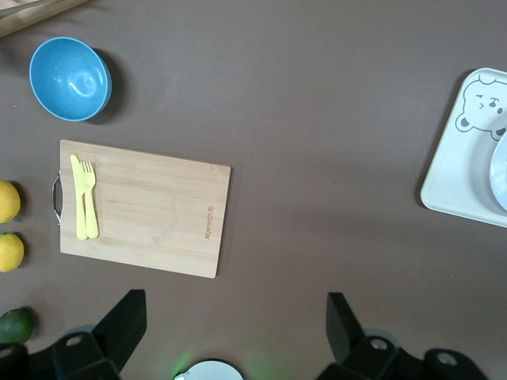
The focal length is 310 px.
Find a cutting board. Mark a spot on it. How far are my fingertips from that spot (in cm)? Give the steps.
Where the fingertips would meet: pixel (236, 309), depth ~ 16.4 cm
Cutting board: pixel (150, 210), depth ~ 61.1 cm
Ahead = object depth - fingertip depth = 61.1 - 16.4 = 44.7 cm
Right of the fingertips ~ -19.9 cm
Down from the fingertips ~ -2.9 cm
Straight-line distance = sqrt(ahead**2 + right**2 + down**2) = sqrt(44.7**2 + (-19.9)**2 + (-2.9)**2) = 49.0 cm
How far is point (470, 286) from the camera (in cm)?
63.8
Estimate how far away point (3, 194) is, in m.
0.580
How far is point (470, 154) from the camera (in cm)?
57.6
